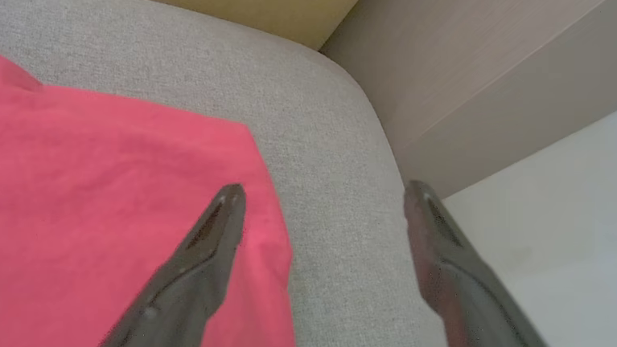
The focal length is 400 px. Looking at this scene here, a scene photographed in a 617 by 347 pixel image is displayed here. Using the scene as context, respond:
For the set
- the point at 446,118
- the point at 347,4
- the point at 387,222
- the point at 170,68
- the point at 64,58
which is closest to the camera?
the point at 64,58

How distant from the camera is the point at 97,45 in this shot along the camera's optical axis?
0.259m

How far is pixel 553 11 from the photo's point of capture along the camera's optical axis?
0.290 m

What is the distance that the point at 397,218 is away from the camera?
0.322 m

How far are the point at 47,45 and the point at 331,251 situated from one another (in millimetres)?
221

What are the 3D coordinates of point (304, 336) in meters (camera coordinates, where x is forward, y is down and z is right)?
(0.237, 0.096, -0.002)

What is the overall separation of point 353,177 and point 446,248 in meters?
0.238

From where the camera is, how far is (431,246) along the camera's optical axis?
3.36 inches

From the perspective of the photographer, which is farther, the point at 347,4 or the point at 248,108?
the point at 347,4

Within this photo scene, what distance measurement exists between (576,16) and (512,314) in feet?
0.977

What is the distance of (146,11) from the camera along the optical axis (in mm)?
309

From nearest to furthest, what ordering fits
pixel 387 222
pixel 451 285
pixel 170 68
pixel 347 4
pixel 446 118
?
pixel 451 285, pixel 170 68, pixel 387 222, pixel 446 118, pixel 347 4

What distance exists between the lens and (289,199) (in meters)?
0.278

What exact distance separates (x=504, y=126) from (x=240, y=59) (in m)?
0.257

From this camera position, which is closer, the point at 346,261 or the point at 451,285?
the point at 451,285

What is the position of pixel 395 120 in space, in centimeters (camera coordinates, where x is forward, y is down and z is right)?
(43.2, -5.9, 9.5)

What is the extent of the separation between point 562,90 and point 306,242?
261mm

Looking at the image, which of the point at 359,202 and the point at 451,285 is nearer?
the point at 451,285

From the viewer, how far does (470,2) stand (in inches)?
13.88

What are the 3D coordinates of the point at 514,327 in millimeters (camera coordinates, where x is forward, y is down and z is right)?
(66, 26, 35)

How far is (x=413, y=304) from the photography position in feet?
0.941

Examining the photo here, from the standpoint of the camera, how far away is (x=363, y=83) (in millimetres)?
472
